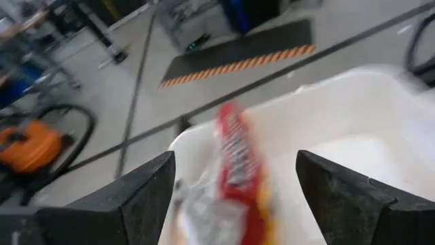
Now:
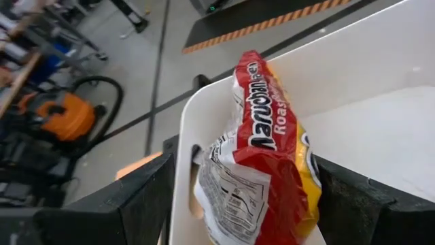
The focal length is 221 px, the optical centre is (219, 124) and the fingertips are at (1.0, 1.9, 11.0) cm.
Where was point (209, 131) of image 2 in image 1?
[190, 169]
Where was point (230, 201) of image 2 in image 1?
[211, 230]
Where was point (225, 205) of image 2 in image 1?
[206, 234]
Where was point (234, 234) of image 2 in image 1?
out of view
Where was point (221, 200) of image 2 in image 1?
[203, 230]
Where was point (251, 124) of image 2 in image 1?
[229, 171]
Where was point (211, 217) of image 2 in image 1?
[195, 243]
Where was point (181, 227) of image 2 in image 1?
out of view
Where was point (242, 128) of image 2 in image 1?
[222, 173]
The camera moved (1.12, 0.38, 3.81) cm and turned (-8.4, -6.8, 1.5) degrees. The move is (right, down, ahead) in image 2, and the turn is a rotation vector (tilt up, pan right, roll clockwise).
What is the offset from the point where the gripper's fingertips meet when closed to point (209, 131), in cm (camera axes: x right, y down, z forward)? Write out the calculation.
Match in image 1: (190, 169)
Lens distortion: small
Without the rotation = (190, 169) rotated by (8.4, 6.8, -1.5) degrees = (217, 136)
Shift in x = 217 - 209 = 8 px, too small to triangulate
Estimated depth ~ 19.3 cm
Right of the camera = (x - centre x) * depth / focal length = (209 - 219) * 19.3 / 221 = -0.9 cm
Down from the camera = (y - centre y) * depth / focal length = (131 - 124) * 19.3 / 221 = 0.6 cm
Offset = (right, down, depth) - fingertips = (-0.9, 0.6, 19.3) - (1.0, 1.9, 11.0) = (-1.9, -1.3, 8.3) cm
Would the fingertips close on that exact spot? no
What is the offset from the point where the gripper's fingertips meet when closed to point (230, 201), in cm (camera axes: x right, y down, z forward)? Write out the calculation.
Match in image 1: (211, 230)
Lens distortion: small
Without the rotation = (211, 230) rotated by (8.4, 6.8, -1.5) degrees = (239, 193)
Shift in x = 239 - 230 = 9 px, too small to triangulate
Estimated depth ~ 9.2 cm
Right of the camera = (x - centre x) * depth / focal length = (230 - 219) * 9.2 / 221 = 0.5 cm
Down from the camera = (y - centre y) * depth / focal length = (201 - 124) * 9.2 / 221 = 3.2 cm
Offset = (right, down, depth) - fingertips = (0.5, 3.2, 9.2) - (1.0, 1.9, 11.0) = (-0.5, 1.3, -1.8) cm
Would the fingertips close on that exact spot? yes
